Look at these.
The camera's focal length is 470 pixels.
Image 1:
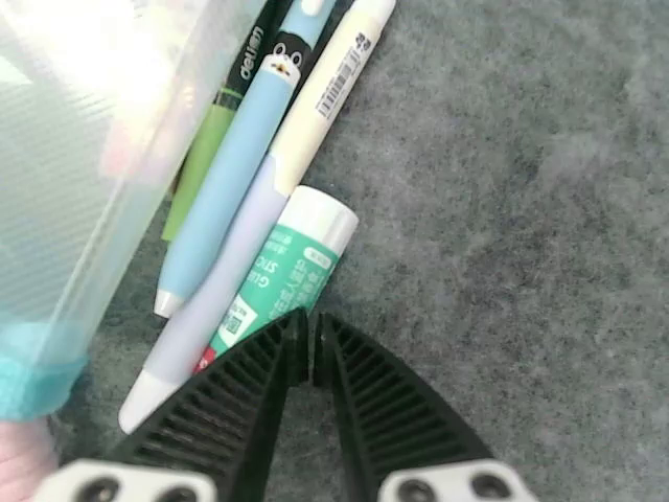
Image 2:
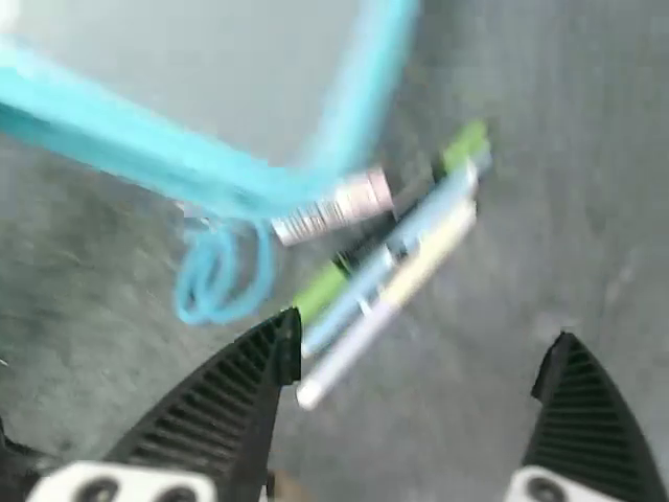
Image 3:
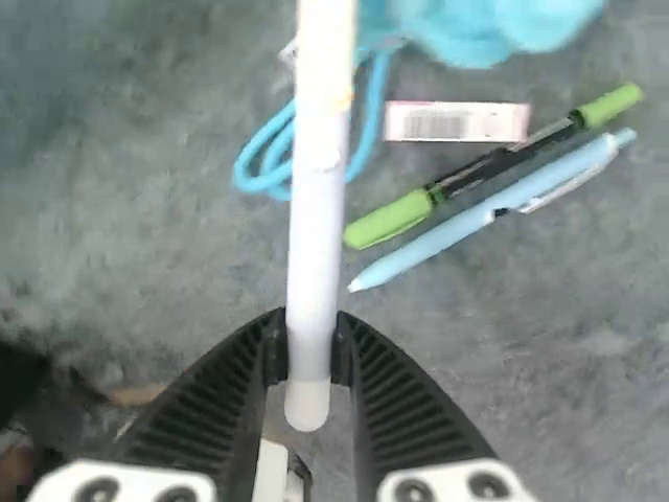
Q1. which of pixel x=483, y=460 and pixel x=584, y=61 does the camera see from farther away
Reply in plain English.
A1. When pixel x=483, y=460 and pixel x=584, y=61 are compared by camera distance, the farther is pixel x=584, y=61.

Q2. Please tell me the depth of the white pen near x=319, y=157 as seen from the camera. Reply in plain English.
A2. The distance from the camera to the white pen near x=319, y=157 is 10.8 cm.

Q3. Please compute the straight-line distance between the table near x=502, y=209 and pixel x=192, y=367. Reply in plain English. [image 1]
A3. A string stretched from the table near x=502, y=209 to pixel x=192, y=367 would measure 10.2 cm.

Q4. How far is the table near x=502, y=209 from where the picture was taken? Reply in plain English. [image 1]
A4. The table near x=502, y=209 sits 14.7 cm from the camera.

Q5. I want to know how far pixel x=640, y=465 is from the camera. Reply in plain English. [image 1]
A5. From the lens, pixel x=640, y=465 is about 14.7 cm away.

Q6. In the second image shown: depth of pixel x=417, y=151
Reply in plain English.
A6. Looking through the camera, pixel x=417, y=151 is about 23.7 cm away.

